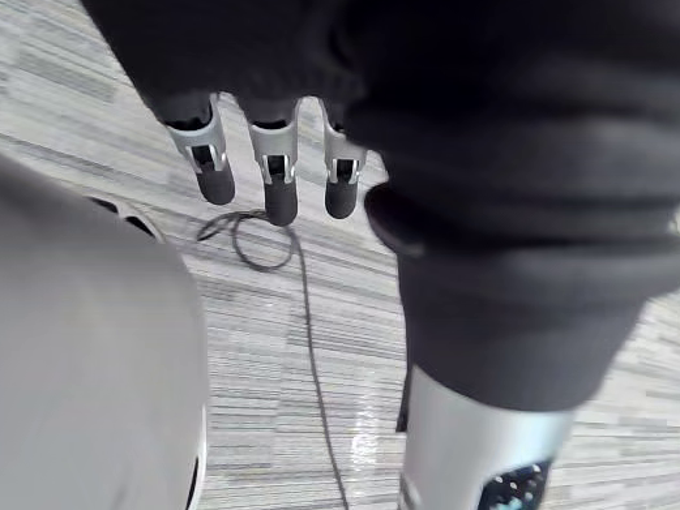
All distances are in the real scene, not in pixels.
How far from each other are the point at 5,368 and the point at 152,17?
6.34 inches

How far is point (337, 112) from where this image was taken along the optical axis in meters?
0.112

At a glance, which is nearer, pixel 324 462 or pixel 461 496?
pixel 461 496

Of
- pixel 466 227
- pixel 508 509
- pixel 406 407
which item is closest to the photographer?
pixel 466 227

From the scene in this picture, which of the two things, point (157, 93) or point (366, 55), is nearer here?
point (366, 55)

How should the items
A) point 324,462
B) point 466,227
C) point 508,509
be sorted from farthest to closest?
point 324,462 > point 508,509 > point 466,227

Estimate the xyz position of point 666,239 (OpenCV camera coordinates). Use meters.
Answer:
(0.050, -0.002, 0.063)

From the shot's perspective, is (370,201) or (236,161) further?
(236,161)

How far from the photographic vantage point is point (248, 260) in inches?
26.23

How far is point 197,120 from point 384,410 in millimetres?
743

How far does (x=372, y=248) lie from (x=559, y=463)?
0.824 m

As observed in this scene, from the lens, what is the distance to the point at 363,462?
0.731 meters

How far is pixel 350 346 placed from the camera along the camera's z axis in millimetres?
755

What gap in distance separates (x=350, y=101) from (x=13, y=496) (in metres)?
0.200

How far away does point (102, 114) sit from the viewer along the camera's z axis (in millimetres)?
569

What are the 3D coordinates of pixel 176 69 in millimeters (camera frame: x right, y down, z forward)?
(-36, -40, 86)

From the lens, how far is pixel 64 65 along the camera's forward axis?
21.75 inches

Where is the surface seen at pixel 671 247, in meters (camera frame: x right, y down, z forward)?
(0.052, -0.001, 0.064)

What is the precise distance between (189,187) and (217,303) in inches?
7.53

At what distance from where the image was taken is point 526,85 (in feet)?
0.172

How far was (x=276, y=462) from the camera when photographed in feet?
2.092

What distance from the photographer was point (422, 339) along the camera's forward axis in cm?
7.8

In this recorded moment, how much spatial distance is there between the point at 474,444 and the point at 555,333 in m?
0.028
